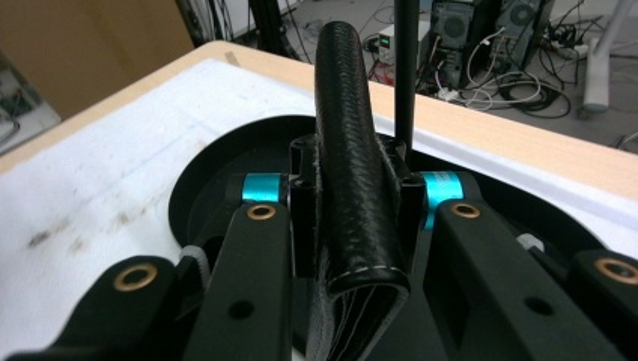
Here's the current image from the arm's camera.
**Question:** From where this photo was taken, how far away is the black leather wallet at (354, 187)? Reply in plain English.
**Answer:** The black leather wallet at (354, 187) sits about 9.2 centimetres away.

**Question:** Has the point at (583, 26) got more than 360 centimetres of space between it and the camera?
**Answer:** no

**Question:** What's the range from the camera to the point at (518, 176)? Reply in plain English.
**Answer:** It's roughly 24.9 centimetres from the lens.

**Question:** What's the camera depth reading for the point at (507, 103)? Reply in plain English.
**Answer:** Depth: 130.1 centimetres.

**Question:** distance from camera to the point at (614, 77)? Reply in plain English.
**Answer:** The camera is 131.2 centimetres from the point at (614, 77).

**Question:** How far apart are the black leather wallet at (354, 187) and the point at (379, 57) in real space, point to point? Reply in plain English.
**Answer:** Straight line: 172.5 centimetres.

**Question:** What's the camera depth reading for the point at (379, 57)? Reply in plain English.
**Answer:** I'd say 167.0 centimetres.

